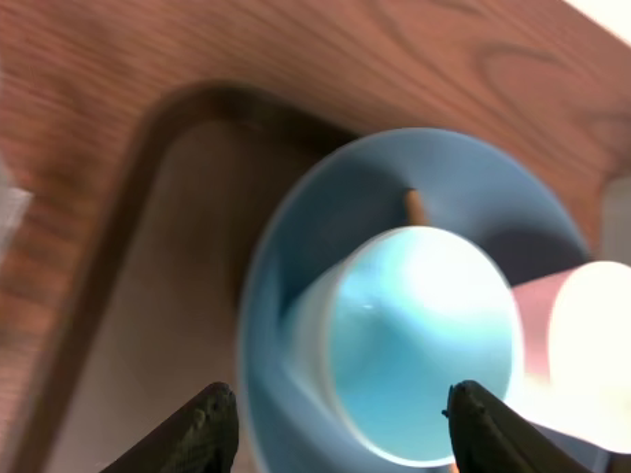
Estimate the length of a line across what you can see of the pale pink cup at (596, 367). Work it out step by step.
True size: about 7.3 cm
Endpoints: (593, 443), (602, 262)
Apparent size = sqrt((602 - 593)^2 + (443 - 262)^2) = 181 px
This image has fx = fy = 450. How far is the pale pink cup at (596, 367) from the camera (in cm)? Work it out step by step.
Depth = focal length * true size / apparent size = 450 * 7.3 / 181 = 18.1 cm
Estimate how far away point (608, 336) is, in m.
0.19
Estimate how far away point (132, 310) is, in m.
0.19
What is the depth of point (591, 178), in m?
0.34
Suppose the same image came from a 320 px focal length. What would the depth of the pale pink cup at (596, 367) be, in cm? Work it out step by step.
Depth = focal length * true size / apparent size = 320 * 7.3 / 181 = 12.9 cm
